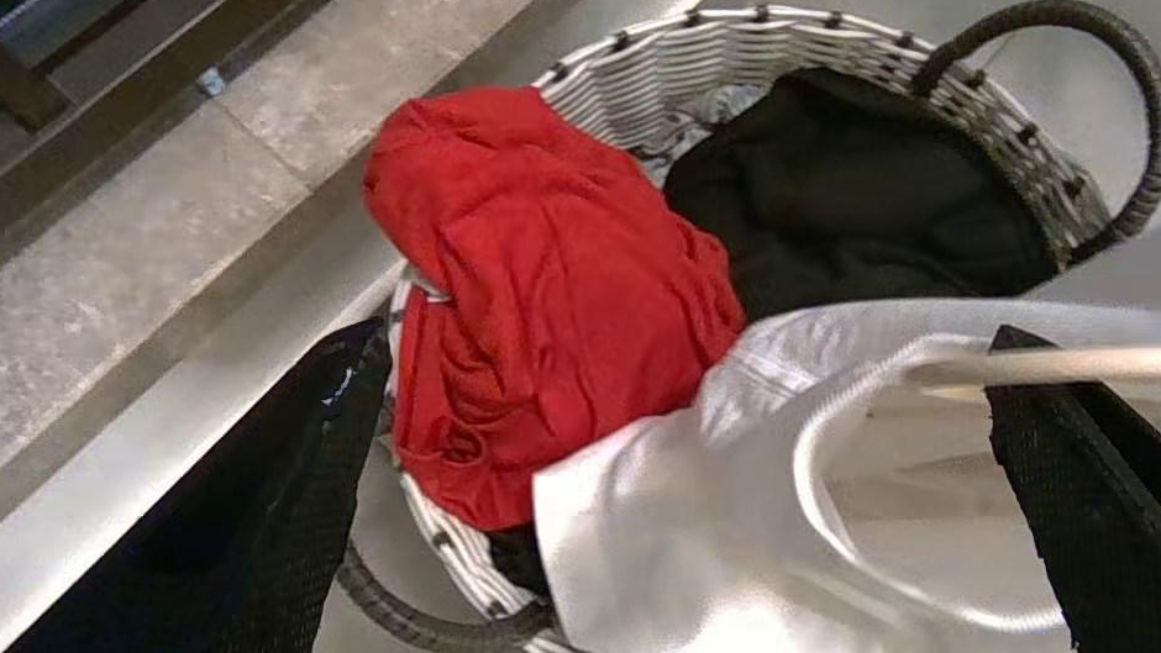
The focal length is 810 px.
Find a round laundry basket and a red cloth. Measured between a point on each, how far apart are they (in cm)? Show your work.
Round laundry basket: at (625, 79), depth ≈ 46.6 cm
Red cloth: at (587, 322), depth ≈ 36.7 cm
Offset in the image plane ≈ 14.9 cm
Depth offset = 46.6 − 36.7 = 9.9 cm
Distance = √(offset in the image plane² + depth offset²) = √(14.9² + 9.9²) = 17.9 cm
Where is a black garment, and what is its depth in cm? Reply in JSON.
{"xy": [856, 203], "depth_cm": 42.4}
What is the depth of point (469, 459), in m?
0.390
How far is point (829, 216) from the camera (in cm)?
42.4
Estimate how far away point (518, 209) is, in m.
0.372
